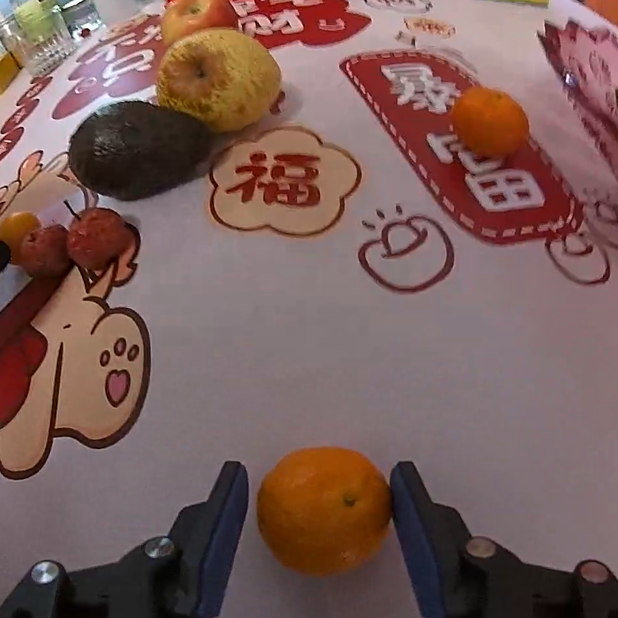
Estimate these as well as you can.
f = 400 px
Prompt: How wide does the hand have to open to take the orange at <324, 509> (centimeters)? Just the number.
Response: 3.6

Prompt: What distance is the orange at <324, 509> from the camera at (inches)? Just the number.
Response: 3.6

